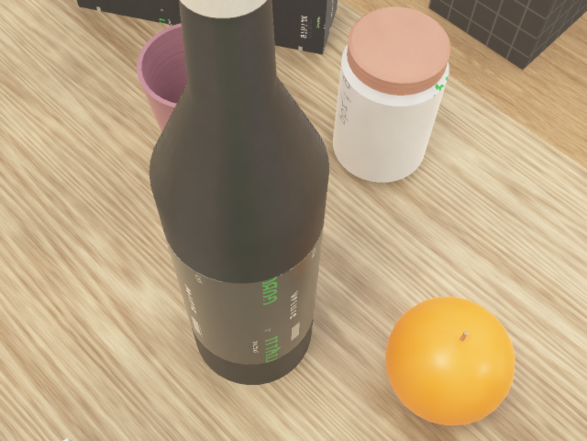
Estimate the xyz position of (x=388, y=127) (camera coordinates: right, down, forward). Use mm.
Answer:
(61, -60, 456)

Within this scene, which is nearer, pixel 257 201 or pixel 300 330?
pixel 257 201

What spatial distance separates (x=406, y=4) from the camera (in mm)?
1691

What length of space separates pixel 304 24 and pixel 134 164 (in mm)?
172

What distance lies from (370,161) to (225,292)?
7.99 inches

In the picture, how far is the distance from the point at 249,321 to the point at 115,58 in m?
0.312

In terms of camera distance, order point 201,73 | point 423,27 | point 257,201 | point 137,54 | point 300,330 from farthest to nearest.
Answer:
point 137,54 → point 423,27 → point 300,330 → point 257,201 → point 201,73

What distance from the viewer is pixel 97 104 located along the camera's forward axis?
55.0cm

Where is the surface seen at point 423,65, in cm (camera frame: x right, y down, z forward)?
(7.8, -9.3, 42.7)

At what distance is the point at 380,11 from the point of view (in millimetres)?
449

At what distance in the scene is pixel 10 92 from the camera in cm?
55.4

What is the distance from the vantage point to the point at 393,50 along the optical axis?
433 mm

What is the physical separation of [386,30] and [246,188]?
0.219 metres

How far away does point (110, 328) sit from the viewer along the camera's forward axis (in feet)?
1.506

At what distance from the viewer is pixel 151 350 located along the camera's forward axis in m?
0.452

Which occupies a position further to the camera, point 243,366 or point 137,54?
point 137,54

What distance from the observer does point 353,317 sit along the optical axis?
0.466 meters
